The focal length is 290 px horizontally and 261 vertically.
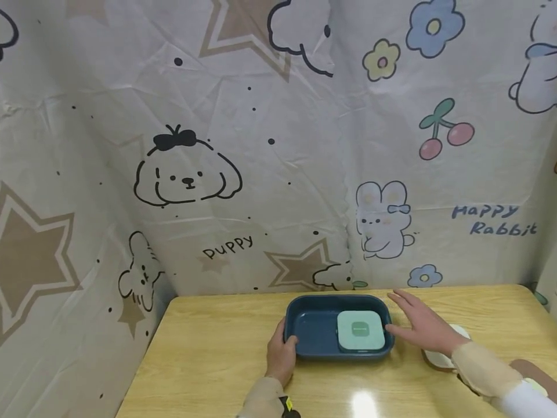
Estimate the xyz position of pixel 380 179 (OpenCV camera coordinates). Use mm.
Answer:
(232, -74, 638)

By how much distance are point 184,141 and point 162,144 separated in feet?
0.142

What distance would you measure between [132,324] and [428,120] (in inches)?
32.34

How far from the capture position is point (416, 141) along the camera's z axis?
579mm

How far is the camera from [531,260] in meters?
0.728

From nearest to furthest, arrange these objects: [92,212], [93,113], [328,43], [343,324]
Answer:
[328,43], [93,113], [92,212], [343,324]

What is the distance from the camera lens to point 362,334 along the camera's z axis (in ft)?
2.212

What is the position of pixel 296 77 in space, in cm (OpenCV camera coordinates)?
(3.1, -25.1, 49.5)

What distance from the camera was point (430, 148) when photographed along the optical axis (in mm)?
584

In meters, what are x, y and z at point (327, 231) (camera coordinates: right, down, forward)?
(0.118, 0.058, 0.684)

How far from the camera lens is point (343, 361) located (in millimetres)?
646

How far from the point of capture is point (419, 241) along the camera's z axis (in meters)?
0.723

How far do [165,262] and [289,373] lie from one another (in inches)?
17.80

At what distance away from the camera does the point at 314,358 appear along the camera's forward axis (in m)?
0.656

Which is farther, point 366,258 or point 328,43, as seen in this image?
point 366,258

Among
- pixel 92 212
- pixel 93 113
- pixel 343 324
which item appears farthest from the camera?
pixel 343 324

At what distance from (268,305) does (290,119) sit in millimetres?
562

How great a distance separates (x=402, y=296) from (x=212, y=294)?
53.9 centimetres

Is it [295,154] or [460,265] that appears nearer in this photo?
[295,154]

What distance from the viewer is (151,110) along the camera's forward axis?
549mm

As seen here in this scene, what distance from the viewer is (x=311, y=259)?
2.457ft

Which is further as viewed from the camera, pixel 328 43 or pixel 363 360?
pixel 363 360

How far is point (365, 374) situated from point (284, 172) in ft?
1.701
